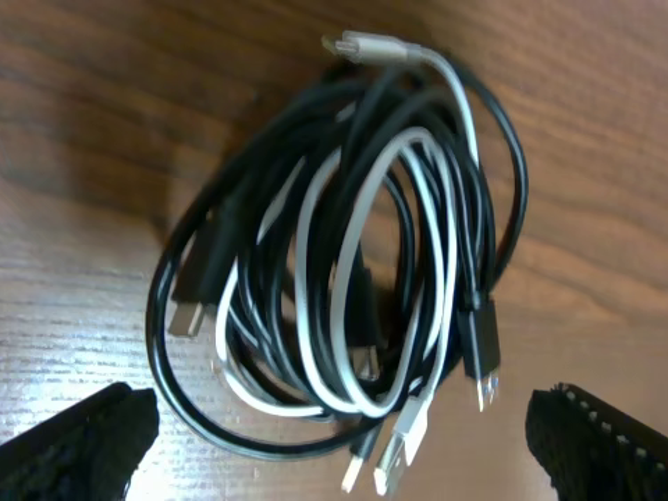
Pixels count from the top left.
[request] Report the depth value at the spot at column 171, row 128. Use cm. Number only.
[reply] 13.3
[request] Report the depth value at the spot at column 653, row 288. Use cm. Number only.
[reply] 23.5
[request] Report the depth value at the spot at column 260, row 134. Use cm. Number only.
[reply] 12.1
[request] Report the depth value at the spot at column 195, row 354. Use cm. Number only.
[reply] 15.1
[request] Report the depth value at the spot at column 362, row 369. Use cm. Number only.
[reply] 16.0
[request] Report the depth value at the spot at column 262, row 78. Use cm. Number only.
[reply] 14.0
